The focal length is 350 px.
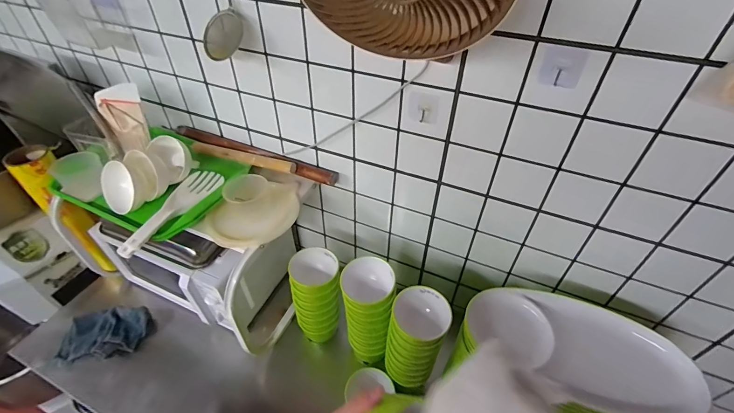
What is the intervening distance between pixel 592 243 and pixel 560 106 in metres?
0.30

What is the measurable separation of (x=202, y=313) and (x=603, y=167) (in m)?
0.96

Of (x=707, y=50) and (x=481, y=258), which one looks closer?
(x=707, y=50)

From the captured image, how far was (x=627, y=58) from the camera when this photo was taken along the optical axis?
0.49 m

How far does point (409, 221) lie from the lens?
1.12 metres

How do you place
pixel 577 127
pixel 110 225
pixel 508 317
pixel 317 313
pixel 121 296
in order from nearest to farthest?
pixel 577 127 → pixel 508 317 → pixel 317 313 → pixel 110 225 → pixel 121 296

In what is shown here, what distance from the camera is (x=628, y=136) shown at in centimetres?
55.3

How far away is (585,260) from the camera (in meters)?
0.72

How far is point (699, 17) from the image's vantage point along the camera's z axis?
43.7cm

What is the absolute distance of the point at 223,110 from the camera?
0.93m

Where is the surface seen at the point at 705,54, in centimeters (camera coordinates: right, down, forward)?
(43.9, -19.7, 45.4)

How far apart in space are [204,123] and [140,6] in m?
0.30

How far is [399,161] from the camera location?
767mm

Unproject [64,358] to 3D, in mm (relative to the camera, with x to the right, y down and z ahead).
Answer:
(-792, 398, 918)

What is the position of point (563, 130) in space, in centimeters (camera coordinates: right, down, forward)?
(32.9, -12.8, 58.8)

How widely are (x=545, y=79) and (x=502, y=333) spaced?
440 mm

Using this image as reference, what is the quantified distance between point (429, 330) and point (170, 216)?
1.914 feet

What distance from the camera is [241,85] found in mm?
833

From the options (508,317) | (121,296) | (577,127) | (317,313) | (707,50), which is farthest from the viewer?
(121,296)

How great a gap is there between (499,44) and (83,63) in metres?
1.23

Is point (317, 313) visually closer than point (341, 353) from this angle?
Yes

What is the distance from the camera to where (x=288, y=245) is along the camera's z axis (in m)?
1.05

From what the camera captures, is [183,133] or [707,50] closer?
[707,50]
